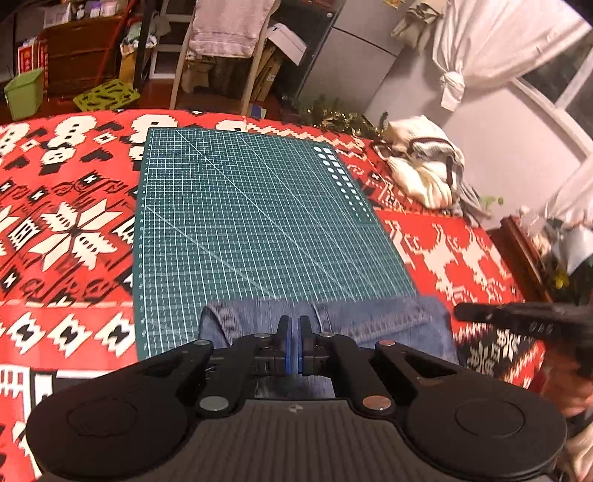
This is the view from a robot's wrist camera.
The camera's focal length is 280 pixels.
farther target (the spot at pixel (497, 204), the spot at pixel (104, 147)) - the spot at pixel (497, 204)
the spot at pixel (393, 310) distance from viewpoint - 241 millimetres
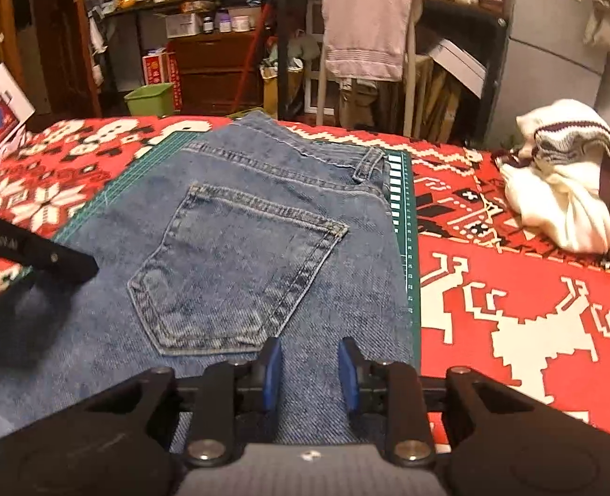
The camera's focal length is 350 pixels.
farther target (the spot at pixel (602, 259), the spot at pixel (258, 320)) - the spot at pixel (602, 259)
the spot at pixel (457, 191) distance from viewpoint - 324 millimetres
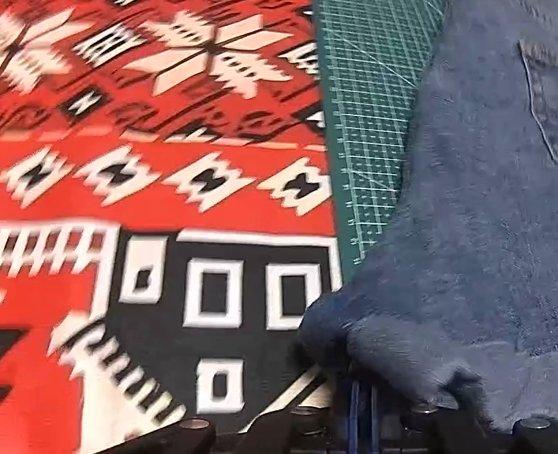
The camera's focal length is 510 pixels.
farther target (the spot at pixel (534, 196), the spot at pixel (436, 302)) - the spot at pixel (534, 196)
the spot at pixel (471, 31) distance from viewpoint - 287 millimetres
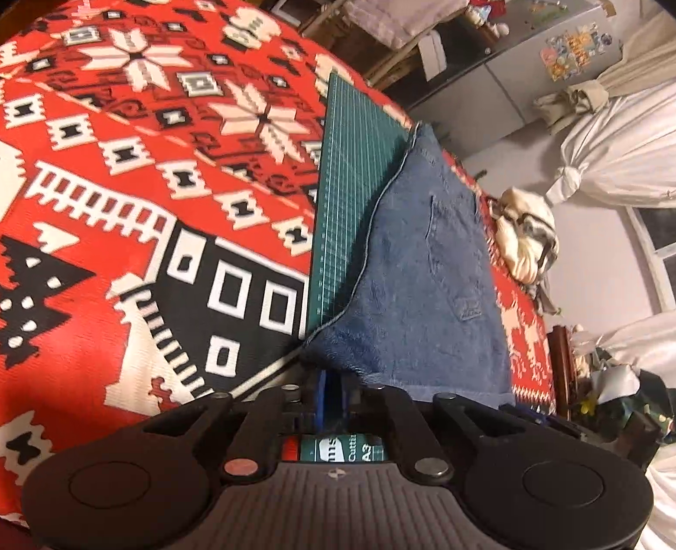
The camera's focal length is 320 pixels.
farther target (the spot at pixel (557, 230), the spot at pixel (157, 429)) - the spot at pixel (557, 230)
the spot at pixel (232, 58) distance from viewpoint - 254 millimetres
